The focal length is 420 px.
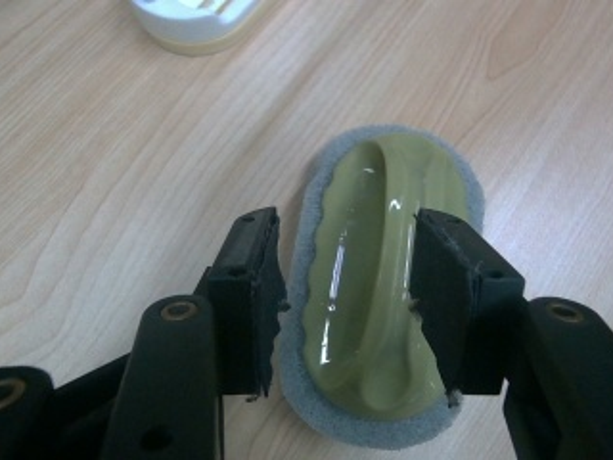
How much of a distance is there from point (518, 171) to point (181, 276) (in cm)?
17.5

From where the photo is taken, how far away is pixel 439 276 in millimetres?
90

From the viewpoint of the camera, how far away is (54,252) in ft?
0.647

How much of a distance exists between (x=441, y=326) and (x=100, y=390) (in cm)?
6.5

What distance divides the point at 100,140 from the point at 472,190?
0.183 metres

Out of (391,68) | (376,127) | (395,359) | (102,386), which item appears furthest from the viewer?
(391,68)

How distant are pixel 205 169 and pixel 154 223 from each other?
0.119 feet

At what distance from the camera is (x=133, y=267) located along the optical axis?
0.642 feet

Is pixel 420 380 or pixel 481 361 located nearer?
pixel 481 361

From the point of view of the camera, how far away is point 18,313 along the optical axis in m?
0.190

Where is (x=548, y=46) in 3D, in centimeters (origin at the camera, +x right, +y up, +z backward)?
(13.5, 10.2, -22.9)

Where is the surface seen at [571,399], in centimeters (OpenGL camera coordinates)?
(3.4, -2.2, -5.3)

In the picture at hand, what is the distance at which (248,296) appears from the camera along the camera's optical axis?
0.076 metres

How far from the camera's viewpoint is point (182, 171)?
0.682ft

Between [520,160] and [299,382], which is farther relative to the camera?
[520,160]

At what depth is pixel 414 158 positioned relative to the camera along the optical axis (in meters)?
0.156

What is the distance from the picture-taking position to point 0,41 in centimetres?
22.5

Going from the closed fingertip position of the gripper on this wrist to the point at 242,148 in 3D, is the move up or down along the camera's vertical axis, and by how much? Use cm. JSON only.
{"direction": "up", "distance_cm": 4.9}

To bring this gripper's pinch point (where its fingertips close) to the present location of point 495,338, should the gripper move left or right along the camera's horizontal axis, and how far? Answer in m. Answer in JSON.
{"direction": "right", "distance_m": 0.025}

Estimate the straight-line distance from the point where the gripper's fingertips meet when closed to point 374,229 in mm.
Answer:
52

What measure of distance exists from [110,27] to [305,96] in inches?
4.55

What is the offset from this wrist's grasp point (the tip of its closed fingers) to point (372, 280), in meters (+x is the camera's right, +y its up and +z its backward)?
(0.015, -0.011, -0.042)

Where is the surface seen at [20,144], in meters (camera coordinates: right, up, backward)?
(-0.146, 0.043, -0.210)

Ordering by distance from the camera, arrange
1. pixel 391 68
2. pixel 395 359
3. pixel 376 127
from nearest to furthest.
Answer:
pixel 395 359
pixel 376 127
pixel 391 68

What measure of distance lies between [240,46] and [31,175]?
126mm

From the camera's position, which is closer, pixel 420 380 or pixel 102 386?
pixel 102 386

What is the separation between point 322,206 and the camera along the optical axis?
179 mm
